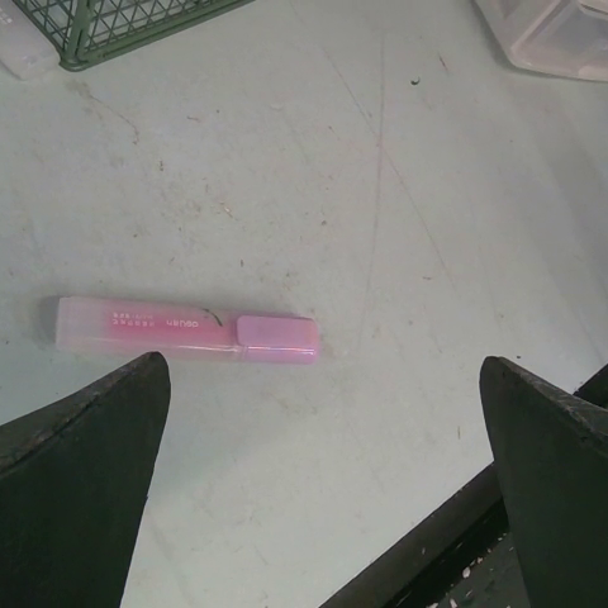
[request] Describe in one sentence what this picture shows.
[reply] A pink highlighter lies on a scuffed pale surface between two dark gripper fingers, with part of a green lattice basket and a clear plastic container at the top edge.
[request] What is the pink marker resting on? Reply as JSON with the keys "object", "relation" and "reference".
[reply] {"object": "pink marker", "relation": "on", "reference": "pale scuffed surface"}
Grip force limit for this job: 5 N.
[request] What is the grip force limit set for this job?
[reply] The grip force limit is 5 N.
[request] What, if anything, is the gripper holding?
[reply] Nothing
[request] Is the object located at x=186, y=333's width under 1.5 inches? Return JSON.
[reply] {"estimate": true}
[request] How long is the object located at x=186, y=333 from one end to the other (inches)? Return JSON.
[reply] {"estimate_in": 4.6}
